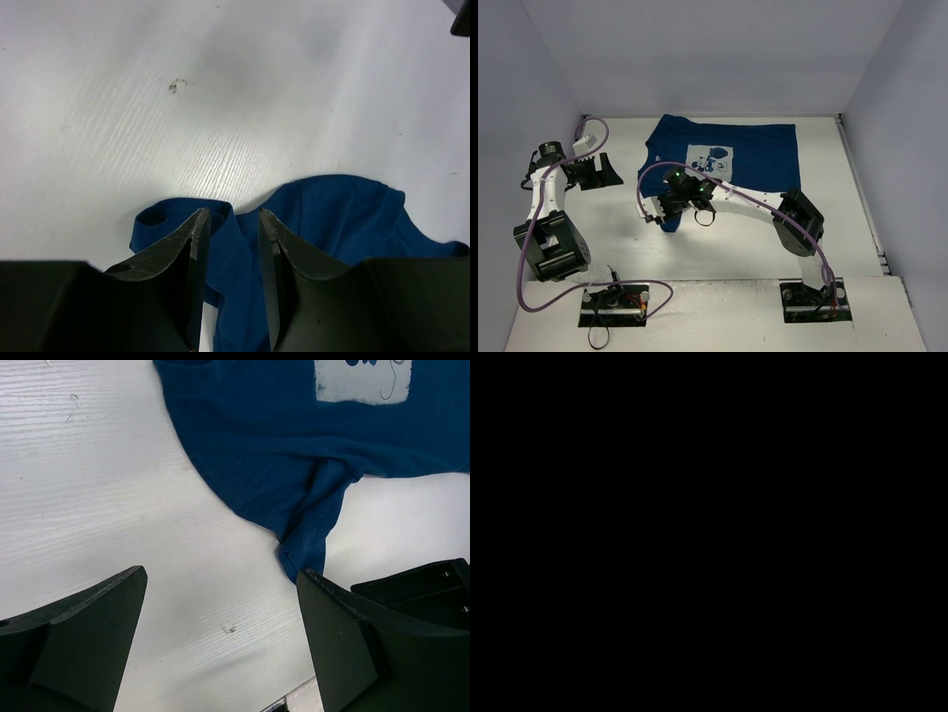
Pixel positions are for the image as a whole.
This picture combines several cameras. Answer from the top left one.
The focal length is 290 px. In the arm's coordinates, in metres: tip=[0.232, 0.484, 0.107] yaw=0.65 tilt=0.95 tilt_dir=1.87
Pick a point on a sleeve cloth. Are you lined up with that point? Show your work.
Sleeve cloth: pixel (235, 248)
Going straight down, the gripper lands at: (184, 202)
Error right in the picture ~ 0.044 m
Error up in the picture ~ -0.042 m
Picture right, in the arm's axes = (cos(yaw), sin(yaw)) = (cos(0.65), sin(0.65)) = (0.796, 0.605)
Picture up, in the arm's axes = (-sin(yaw), cos(yaw)) = (-0.605, 0.796)
Move = error right * picture right + error up * picture up = 0.044 * (0.796, 0.605) + (-0.042) * (-0.605, 0.796) = (0.060, -0.007) m
Goal = tip + move = (0.232, 0.484) + (0.060, -0.007) = (0.292, 0.477) m
Length of the move = sqrt(0.060**2 + (-0.007)**2) = 0.060 m
Lined up (within 0.02 m)? 0.060 >= 0.02, so no
